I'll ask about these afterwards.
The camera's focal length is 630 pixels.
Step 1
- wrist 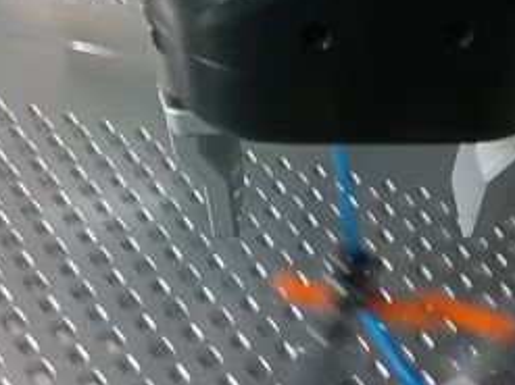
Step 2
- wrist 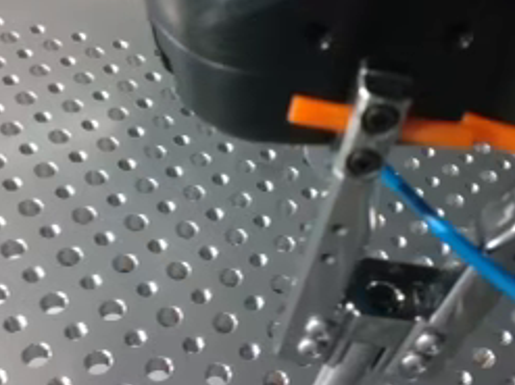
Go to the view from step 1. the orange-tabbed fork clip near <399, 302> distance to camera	29.1 cm
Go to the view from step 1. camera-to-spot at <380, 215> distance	33.1 cm
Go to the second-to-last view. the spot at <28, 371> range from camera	24.8 cm
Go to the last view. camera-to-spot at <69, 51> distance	31.8 cm
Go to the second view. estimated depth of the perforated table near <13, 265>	23.7 cm
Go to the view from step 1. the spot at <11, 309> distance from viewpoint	26.6 cm
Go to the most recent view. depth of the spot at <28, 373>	21.2 cm
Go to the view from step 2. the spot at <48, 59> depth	31.1 cm
